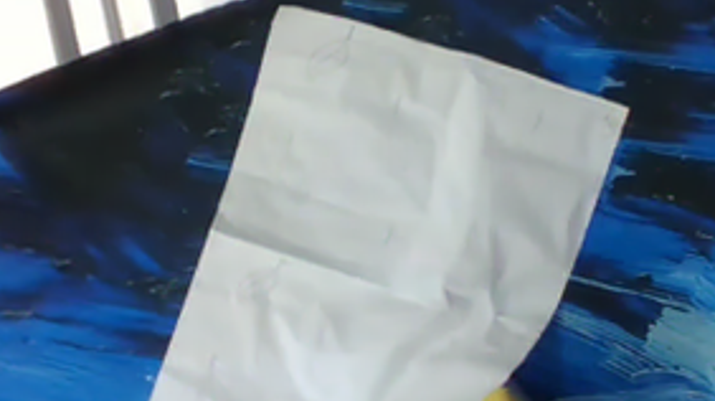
What's the camera's distance to the surface at (237, 310)? -> About 0.439m
Please tell me the depth of the surface at (533, 59) as seen from the camera. -> About 0.425m
Give me the direct distance from the surface at (328, 102) to the surface at (72, 184). -> About 0.102m
Determine whether the surface at (313, 216) is located at a distance greater than 0.8m from the camera. Answer yes or no. -> No
So how far away from us is the surface at (328, 102) in this picture? -> About 0.431m
Measure the straight-line distance from the surface at (107, 308) to the surface at (533, 59). -> About 0.187m
